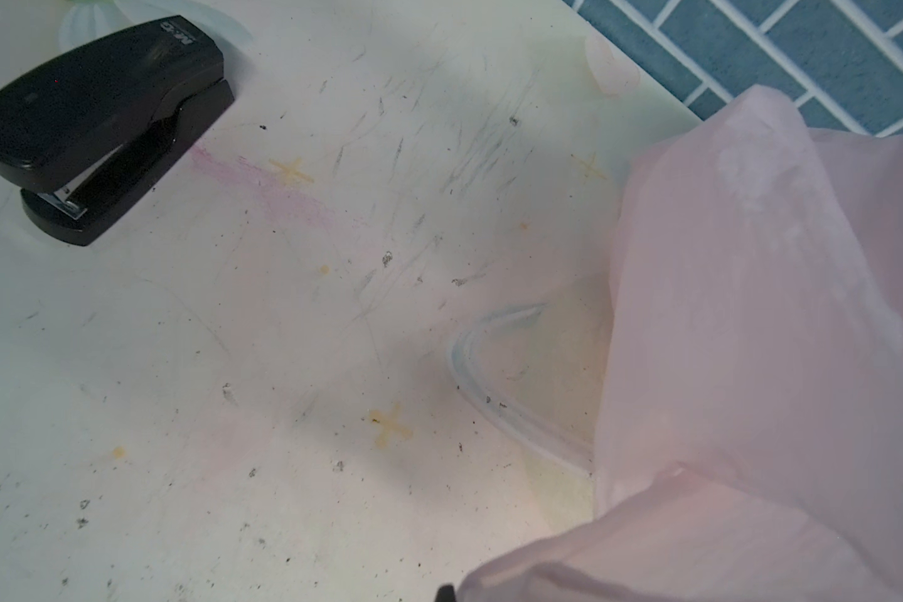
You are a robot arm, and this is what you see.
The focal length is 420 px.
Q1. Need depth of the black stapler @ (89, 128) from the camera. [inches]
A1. 6.3 in

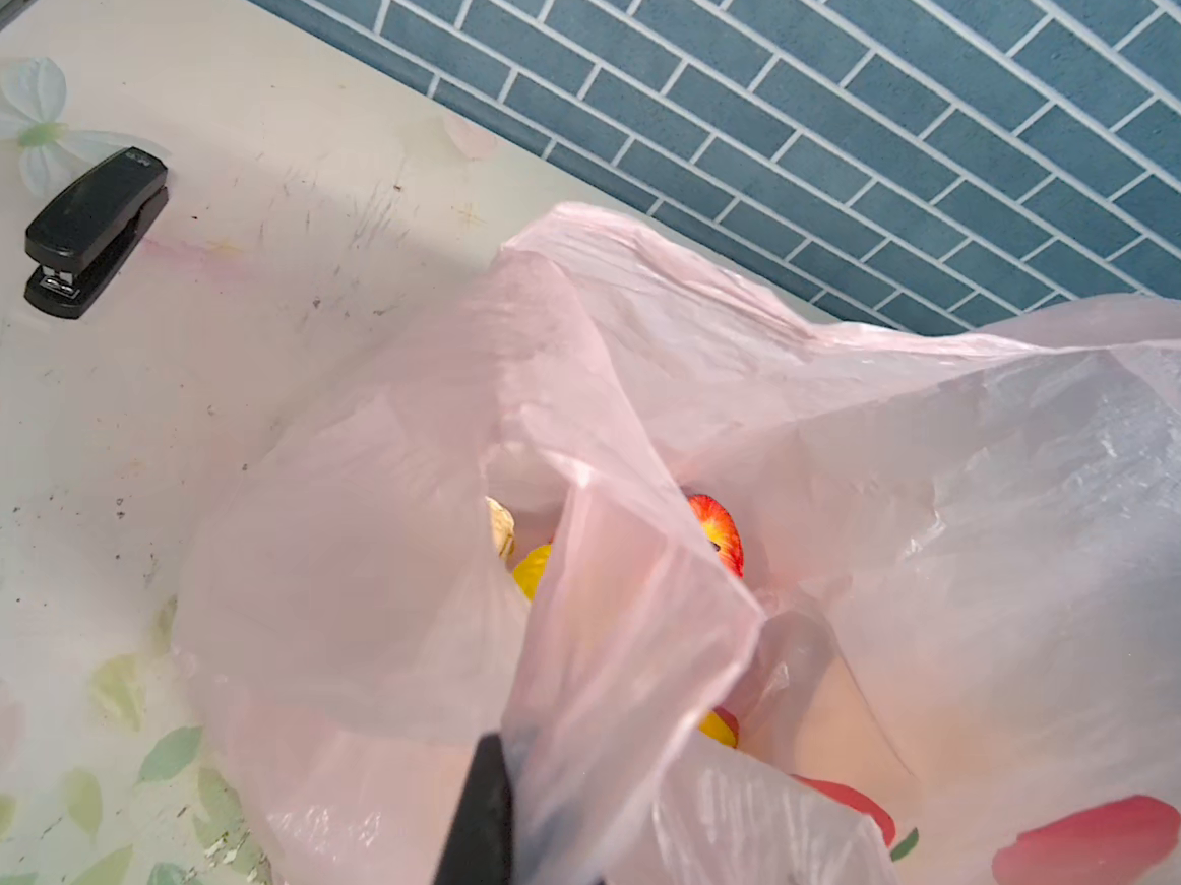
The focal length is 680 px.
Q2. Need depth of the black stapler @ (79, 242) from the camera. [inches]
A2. 14.0 in

